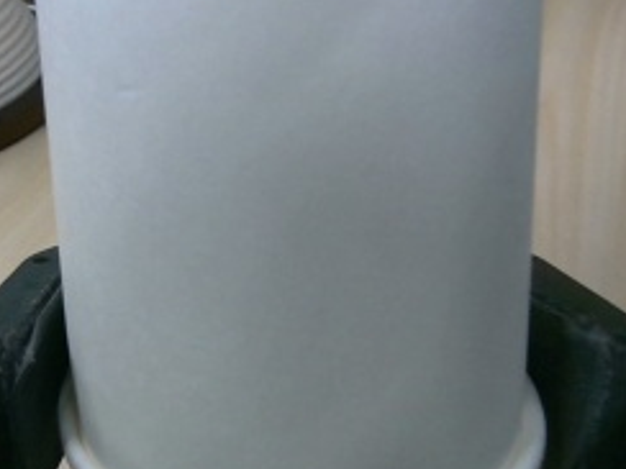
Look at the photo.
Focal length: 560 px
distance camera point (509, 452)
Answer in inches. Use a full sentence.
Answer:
The camera is separated from point (509, 452) by 2.9 inches.
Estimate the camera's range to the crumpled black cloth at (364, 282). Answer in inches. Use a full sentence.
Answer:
I can't tell, because I don't see any crumpled black cloth.
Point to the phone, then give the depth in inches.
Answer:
I can't find the phone in this picture.
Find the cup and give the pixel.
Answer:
(291, 185)
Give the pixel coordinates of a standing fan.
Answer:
This photo doesn't show any standing fan.
